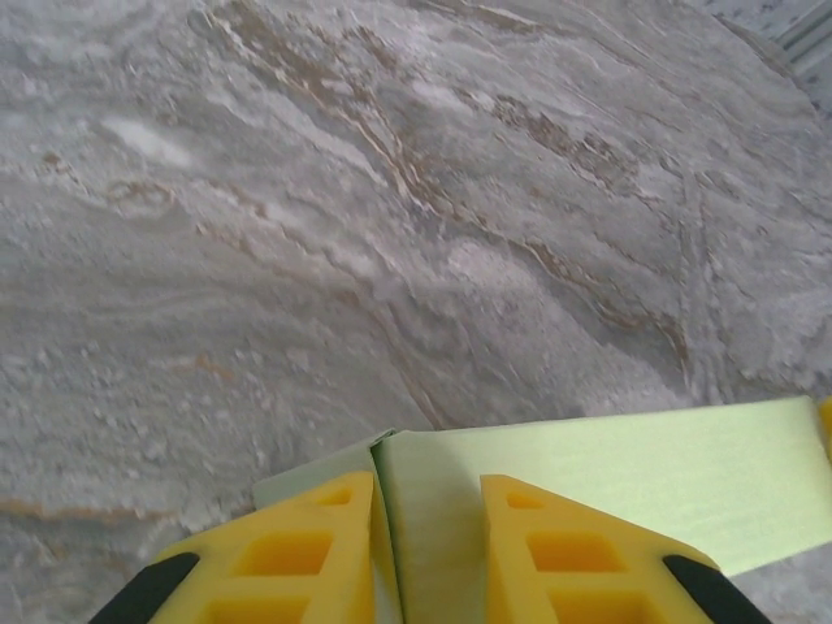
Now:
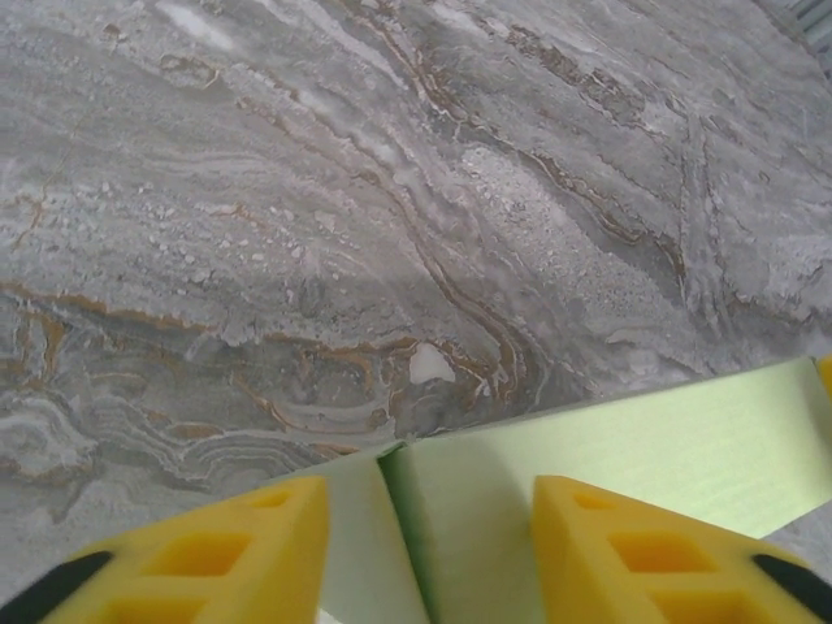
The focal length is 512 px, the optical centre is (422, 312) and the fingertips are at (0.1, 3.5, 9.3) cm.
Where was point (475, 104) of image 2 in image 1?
[460, 193]
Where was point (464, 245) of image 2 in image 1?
[453, 362]
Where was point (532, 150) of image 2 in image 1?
[523, 237]
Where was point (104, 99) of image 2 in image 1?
[41, 246]
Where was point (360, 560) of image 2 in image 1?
out of view
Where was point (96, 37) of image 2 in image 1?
[32, 170]
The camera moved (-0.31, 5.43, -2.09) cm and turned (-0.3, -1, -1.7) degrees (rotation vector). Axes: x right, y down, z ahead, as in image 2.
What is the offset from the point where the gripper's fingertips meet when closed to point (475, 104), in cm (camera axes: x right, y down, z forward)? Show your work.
Same point in image 1: (460, 193)
Lens distortion: small
Without the rotation = (460, 193) rotated by (0.3, 1, 1.7) degrees = (473, 191)
Disparity in y = 191 − 104 = 87 px
Pixels from centre = 191 − 312 = -121 px
Depth = (focal length × move down − pixels from centre × move ahead) ÷ disparity = (512 × 5.43 − (-121) × (-2.09)) ÷ 87 = (2780.16 − 252.89) ÷ 87 = 2527.27 ÷ 87 = 29.0 cm
Right of the camera = (x − centre x) × depth ÷ focal length = (475 − 422) × 29.0 ÷ 512 = 3.0 cm
Down from the camera = (y − centre y) × depth ÷ focal length = (104 − 312) × 29.0 ÷ 512 = -11.8 cm
From the fingertips = (right, down, depth) − fingertips = (3.0, -11.8, 29.0) − (0.1, 3.5, 9.3) = (2.9, -15.3, 19.7) cm
Between the fingers? no
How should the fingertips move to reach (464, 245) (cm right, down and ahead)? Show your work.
Same point in image 1: (453, 362)
Lens distortion: small
Without the rotation = (453, 362) rotated by (0.3, 1, 1.7) degrees = (461, 360)
Disparity in y = 360 − 245 = 115 px
Pixels from centre = 360 − 312 = 48 px
Depth = (focal length × move down − pixels from centre × move ahead) ÷ disparity = (512 × 5.43 − 48 × (-2.09)) ÷ 115 = (2780.16 − (-100.32)) ÷ 115 = 2880.48 ÷ 115 = 25.0 cm
Right of the camera = (x − centre x) × depth ÷ focal length = (464 − 422) × 25.0 ÷ 512 = 2.1 cm
Down from the camera = (y − centre y) × depth ÷ focal length = (245 − 312) × 25.0 ÷ 512 = -3.3 cm
From the fingertips = (right, down, depth) − fingertips = (2.1, -3.3, 25.0) − (0.1, 3.5, 9.3) = (2.0, -6.8, 15.7) cm
Between the fingers? no
